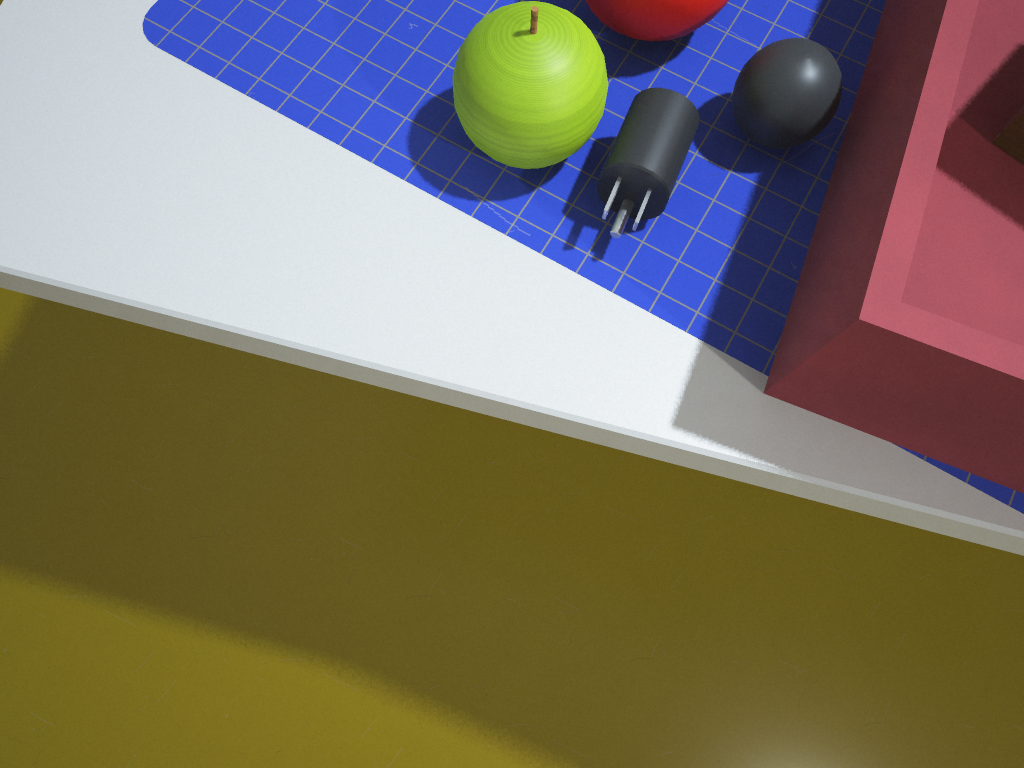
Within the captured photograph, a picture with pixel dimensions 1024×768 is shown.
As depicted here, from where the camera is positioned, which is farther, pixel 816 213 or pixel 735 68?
pixel 735 68

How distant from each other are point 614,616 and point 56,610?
68.4 cm

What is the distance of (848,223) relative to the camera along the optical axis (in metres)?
0.247

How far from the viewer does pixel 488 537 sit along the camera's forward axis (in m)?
0.874

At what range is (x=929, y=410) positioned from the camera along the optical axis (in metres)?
0.231

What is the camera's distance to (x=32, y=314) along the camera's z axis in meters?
0.953

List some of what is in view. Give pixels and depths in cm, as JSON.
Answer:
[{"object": "ball", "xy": [787, 93], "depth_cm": 26.8}]

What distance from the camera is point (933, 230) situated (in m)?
0.290

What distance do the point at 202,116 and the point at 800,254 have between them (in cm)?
26.8

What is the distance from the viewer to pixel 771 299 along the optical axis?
28.2 centimetres

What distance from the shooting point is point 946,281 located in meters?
0.283

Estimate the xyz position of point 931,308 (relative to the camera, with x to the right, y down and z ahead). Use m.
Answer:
(0.171, -0.031, 0.279)

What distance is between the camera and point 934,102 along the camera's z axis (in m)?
0.222

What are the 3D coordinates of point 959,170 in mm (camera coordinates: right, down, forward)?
(196, -93, 300)

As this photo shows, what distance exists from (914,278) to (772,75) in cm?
10.2

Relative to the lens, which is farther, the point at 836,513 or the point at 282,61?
the point at 836,513

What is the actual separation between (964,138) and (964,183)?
2.4 centimetres

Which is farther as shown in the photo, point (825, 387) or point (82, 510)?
point (82, 510)
